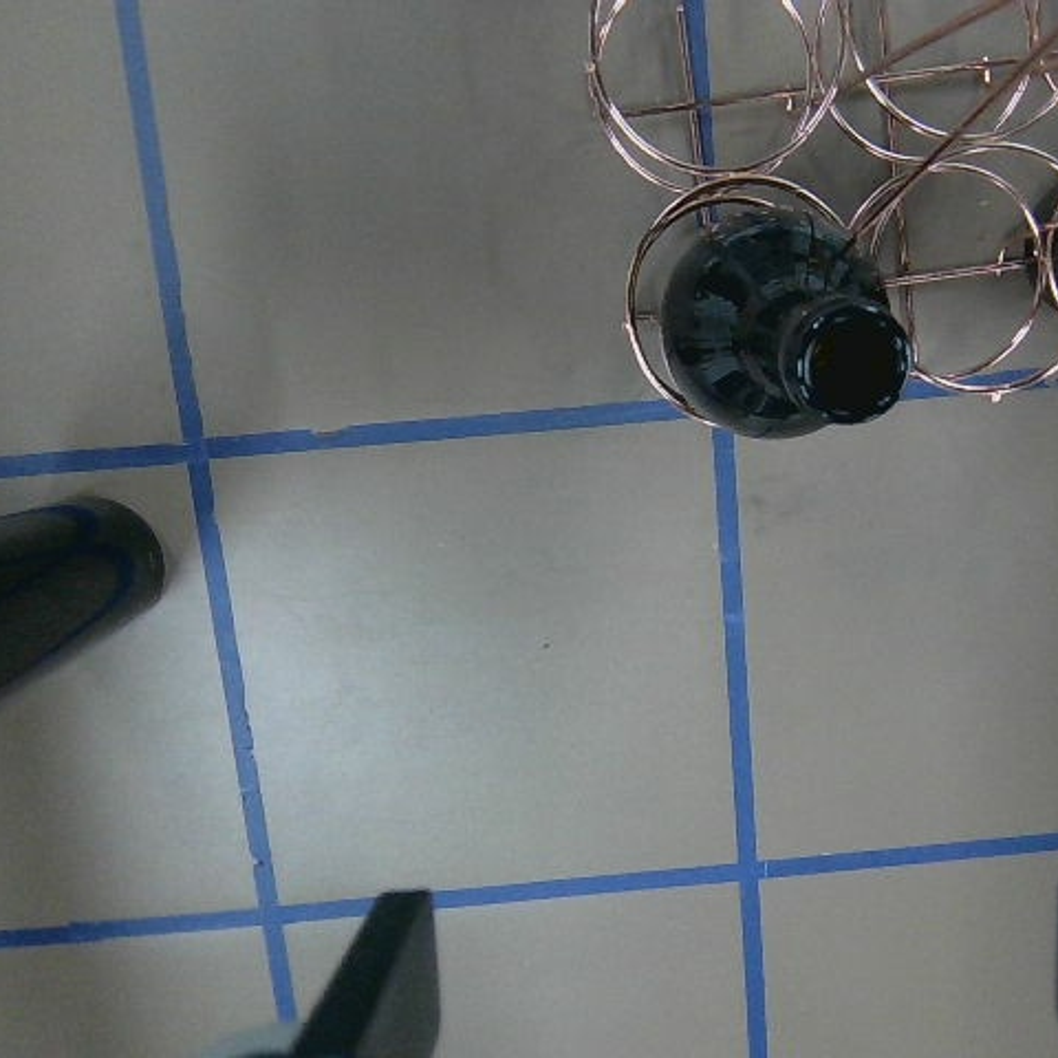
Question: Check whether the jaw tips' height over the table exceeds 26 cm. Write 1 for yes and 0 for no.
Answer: 1

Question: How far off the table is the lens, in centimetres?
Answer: 47.7

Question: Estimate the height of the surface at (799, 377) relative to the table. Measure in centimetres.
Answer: 25.3

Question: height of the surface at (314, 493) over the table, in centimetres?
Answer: 0.0

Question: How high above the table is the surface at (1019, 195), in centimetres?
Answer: 2.0

